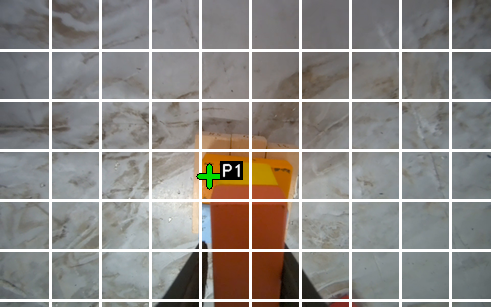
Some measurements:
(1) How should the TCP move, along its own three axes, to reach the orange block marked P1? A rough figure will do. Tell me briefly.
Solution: 2 cm left, 3 cm up and 3 cm forward in the hand's frame.
